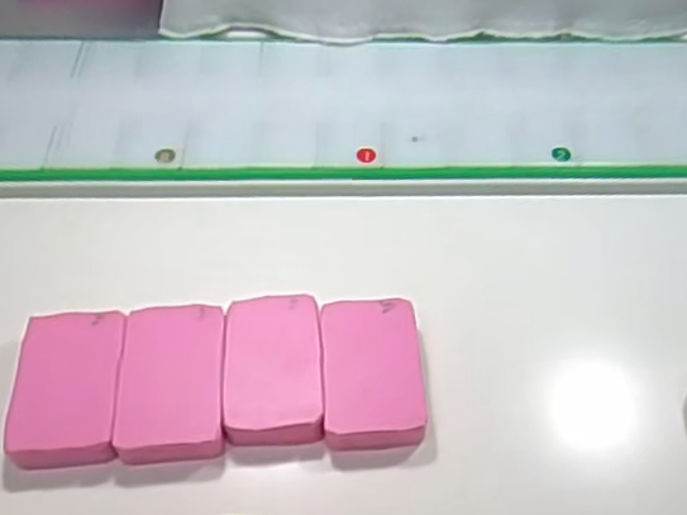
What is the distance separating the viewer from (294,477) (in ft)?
1.19

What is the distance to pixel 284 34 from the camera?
544mm

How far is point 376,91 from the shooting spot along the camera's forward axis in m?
0.50

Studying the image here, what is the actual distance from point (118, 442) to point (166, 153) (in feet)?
0.60

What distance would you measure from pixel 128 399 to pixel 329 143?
19.0 centimetres

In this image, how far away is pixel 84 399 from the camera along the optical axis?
36.7 cm

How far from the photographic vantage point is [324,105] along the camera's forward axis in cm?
49.4

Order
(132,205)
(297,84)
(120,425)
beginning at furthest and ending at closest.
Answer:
(297,84) → (132,205) → (120,425)

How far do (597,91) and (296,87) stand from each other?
189 millimetres

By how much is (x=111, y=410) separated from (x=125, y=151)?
171 millimetres

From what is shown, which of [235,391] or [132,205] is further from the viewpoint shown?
[132,205]

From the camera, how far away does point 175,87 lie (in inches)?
19.86

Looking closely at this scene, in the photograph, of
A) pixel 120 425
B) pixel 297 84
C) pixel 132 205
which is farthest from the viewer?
pixel 297 84

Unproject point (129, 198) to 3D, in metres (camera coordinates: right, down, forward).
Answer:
(-0.119, -0.033, 0.461)

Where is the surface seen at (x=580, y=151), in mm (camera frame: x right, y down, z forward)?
(141, -63, 471)

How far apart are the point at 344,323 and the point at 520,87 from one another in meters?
0.21

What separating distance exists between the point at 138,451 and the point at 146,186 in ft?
0.54

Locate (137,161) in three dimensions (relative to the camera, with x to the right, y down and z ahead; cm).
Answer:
(-11.7, -5.5, 47.2)

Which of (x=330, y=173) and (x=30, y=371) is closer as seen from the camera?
(x=30, y=371)

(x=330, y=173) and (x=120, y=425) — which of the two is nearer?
(x=120, y=425)

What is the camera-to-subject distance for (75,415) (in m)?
0.36

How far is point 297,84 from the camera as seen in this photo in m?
0.51

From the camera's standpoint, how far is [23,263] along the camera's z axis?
440mm
